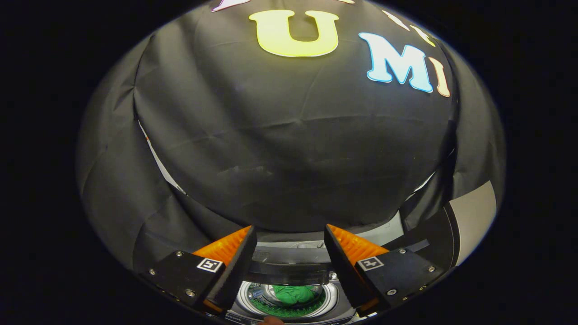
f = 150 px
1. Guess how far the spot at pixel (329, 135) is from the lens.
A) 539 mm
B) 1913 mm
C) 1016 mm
A
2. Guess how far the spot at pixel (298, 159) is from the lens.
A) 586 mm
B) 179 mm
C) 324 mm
A
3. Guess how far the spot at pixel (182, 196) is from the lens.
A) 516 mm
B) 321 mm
A
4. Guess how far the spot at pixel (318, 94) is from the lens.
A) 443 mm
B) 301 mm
A
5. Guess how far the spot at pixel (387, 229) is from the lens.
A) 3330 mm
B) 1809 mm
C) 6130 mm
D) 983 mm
D
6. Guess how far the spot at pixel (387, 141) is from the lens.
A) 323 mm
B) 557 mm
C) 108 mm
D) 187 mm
B
